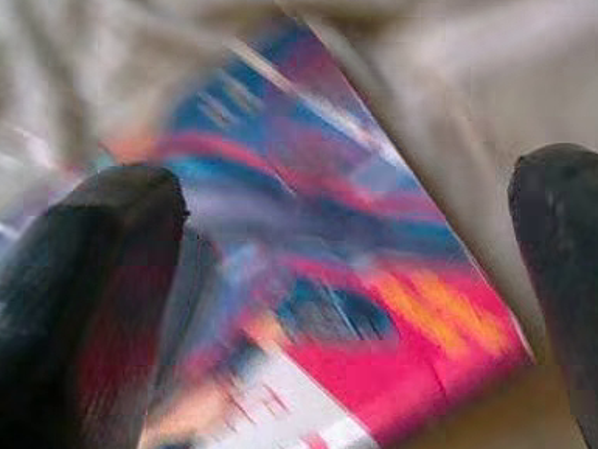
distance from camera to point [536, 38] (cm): 20.0
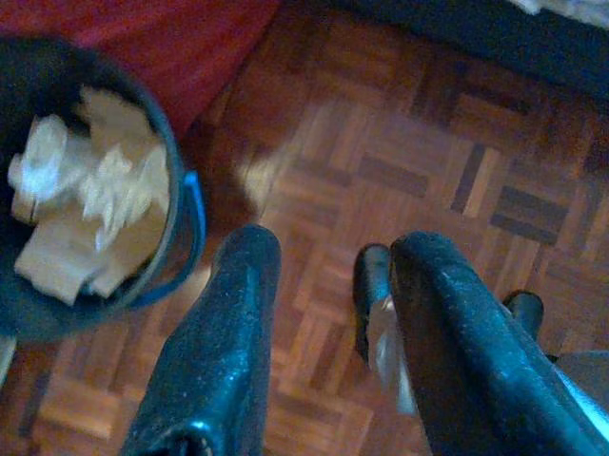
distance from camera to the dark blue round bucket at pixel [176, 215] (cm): 40.7
